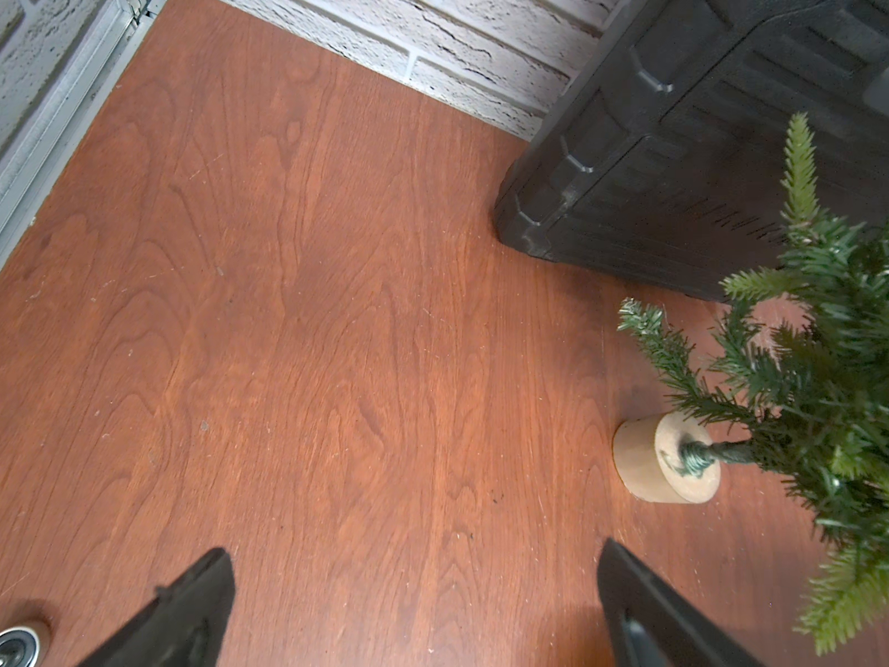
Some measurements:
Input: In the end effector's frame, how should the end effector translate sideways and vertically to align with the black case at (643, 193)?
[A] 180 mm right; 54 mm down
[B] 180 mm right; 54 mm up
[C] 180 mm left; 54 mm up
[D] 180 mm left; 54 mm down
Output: B
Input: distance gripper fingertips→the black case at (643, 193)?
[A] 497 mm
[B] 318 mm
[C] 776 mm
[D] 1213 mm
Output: B
